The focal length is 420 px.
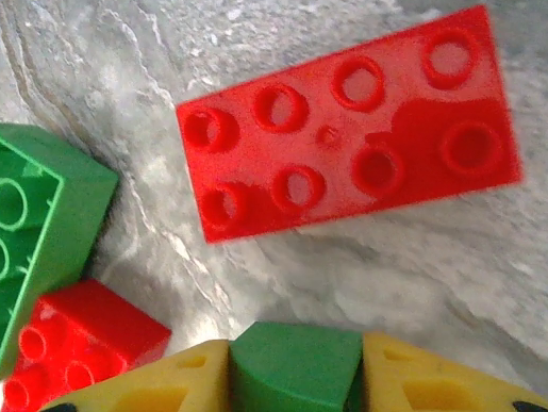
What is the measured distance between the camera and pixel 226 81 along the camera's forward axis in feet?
0.35

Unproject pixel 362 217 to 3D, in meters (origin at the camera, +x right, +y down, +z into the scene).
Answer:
(0.021, 0.003, 0.098)

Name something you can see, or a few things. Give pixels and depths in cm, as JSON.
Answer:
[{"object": "long red lego", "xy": [347, 153], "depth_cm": 7.9}, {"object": "upturned green lego", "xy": [12, 244], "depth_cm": 11.1}, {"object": "small red lego", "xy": [76, 345], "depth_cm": 10.7}]

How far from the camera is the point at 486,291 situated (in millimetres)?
90

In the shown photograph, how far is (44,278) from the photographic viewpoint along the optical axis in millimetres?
110

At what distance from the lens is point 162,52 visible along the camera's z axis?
112 mm

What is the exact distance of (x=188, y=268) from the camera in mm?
116

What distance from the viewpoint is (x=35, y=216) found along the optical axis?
0.352ft

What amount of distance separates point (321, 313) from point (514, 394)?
0.156 feet

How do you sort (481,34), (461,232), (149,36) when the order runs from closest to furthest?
1. (481,34)
2. (461,232)
3. (149,36)

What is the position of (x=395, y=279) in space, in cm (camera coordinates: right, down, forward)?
(2.8, 1.7, 9.7)

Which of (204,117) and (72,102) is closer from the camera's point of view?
(204,117)

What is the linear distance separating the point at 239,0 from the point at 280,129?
1.73 inches

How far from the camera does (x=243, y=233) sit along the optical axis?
0.09 m

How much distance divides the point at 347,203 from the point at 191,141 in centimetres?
3.5

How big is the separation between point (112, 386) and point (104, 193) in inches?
2.29

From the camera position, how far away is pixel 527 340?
0.09m

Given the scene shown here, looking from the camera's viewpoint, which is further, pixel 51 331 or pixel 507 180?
pixel 51 331
